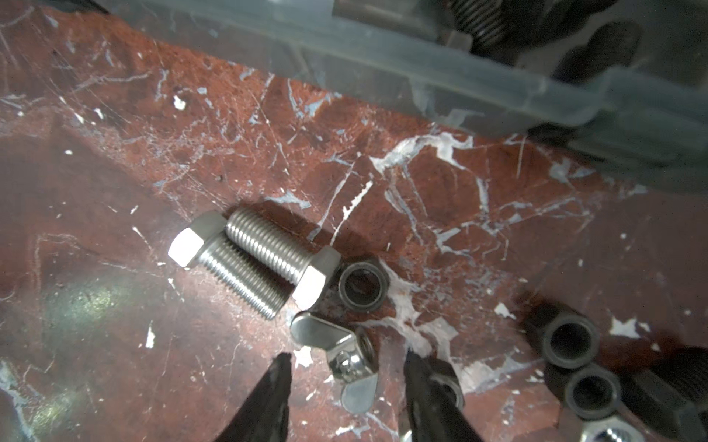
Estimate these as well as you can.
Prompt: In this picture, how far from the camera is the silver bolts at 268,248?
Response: 4.1 inches.

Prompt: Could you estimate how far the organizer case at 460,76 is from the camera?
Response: 2.3 inches.

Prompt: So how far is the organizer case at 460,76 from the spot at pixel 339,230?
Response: 2.9 inches.

